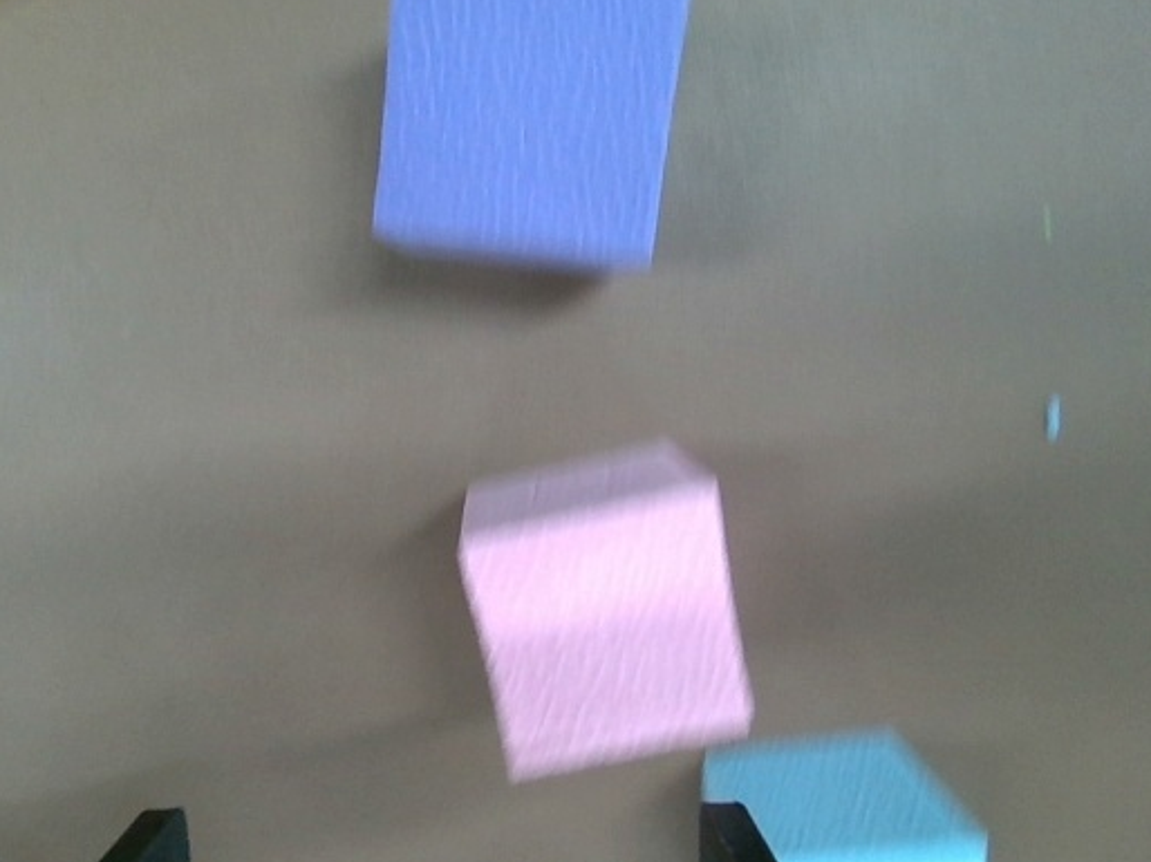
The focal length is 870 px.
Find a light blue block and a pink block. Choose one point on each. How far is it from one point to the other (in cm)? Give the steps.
Light blue block: at (529, 99), depth: about 17.4 cm
Pink block: at (594, 558), depth: about 19.4 cm
Difference across the image: about 9.5 cm
Depth difference = 19.4 - 17.4 = 2.0 cm
Total distance = sqrt(difference across the image^2 + depth difference^2) = sqrt(9.5^2 + 2.0^2) = 9.7 cm
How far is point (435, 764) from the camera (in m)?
0.275
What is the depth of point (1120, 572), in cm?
25.9
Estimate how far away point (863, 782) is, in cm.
25.6
